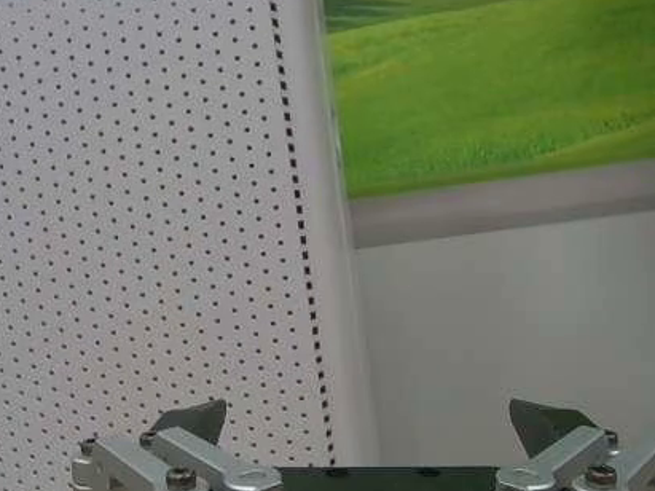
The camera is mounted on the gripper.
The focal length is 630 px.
pixel x=588, y=98 distance from viewpoint: 1022 mm
estimated depth of pixel x=604, y=188: 1027 mm
pixel x=18, y=34 depth estimate: 580 mm
pixel x=563, y=172 observed depth: 1033 mm
sensor-to-pixel x=348, y=104 distance: 1056 mm
